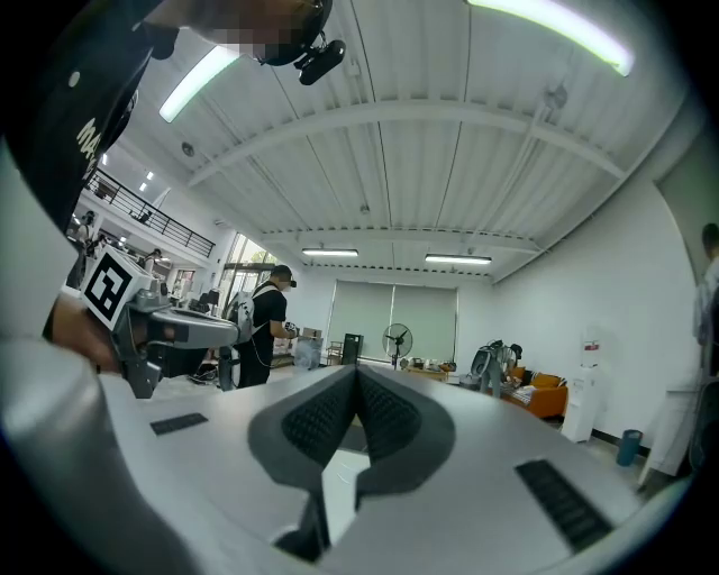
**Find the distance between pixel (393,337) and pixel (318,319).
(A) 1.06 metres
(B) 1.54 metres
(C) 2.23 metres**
C

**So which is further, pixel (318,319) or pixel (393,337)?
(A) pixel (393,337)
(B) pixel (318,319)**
B

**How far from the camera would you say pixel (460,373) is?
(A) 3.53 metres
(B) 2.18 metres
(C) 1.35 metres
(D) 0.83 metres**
A

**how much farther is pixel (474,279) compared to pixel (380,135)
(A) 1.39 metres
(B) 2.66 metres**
B

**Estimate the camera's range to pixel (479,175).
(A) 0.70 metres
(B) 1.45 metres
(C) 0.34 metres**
B

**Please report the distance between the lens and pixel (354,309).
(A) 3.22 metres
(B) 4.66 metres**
B

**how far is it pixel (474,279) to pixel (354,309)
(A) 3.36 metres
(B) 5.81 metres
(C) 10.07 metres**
A

